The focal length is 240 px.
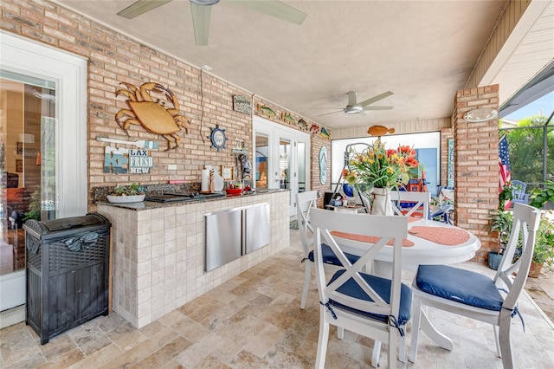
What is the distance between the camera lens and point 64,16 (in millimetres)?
2070

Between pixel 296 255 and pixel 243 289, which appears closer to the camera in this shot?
pixel 243 289

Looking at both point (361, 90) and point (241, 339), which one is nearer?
point (241, 339)

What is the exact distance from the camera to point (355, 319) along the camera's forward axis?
4.13ft

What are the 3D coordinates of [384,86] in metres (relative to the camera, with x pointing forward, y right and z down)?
(3.96, 1.76, -1.61)

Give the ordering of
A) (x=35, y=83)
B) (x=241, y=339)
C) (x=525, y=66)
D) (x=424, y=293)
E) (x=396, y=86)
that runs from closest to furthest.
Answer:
(x=424, y=293) < (x=241, y=339) < (x=35, y=83) < (x=525, y=66) < (x=396, y=86)

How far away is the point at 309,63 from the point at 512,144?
6.59 metres

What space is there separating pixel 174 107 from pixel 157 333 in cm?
233

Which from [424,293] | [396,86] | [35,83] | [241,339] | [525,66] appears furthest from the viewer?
[396,86]

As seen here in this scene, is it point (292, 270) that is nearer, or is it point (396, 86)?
point (292, 270)

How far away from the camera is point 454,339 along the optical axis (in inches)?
67.3

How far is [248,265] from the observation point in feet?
9.70

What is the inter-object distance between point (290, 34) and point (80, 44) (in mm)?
1942

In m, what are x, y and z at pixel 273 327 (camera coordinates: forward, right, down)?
(1.83, -0.02, 1.08)

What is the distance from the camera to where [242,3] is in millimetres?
1616

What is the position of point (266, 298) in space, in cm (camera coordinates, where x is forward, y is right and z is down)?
(227, -10, 107)

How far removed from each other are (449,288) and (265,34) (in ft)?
8.67

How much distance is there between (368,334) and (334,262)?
2.28 feet

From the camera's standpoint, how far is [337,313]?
1.32m

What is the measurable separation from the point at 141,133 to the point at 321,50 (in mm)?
2231

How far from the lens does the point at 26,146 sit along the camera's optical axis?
80.1 inches

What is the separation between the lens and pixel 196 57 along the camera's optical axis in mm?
2953

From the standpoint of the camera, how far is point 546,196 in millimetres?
2803
